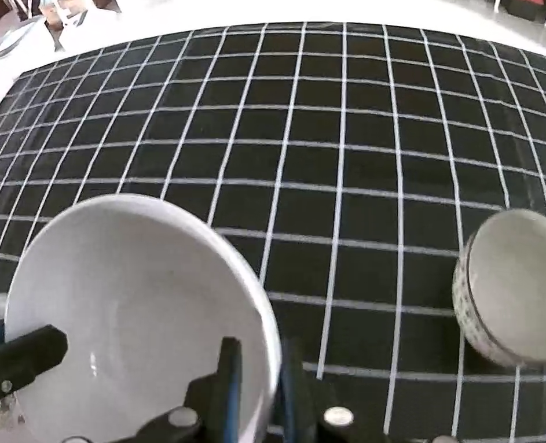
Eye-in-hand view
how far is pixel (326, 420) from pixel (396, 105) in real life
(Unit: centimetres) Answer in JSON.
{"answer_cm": 33.0}
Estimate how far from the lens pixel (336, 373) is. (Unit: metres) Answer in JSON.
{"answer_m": 0.226}
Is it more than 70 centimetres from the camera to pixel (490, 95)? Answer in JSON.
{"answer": false}
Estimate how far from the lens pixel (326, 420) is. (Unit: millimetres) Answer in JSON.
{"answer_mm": 74}
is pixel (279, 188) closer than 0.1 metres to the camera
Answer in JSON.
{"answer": false}
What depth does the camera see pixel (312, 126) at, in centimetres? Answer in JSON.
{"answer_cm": 33.1}
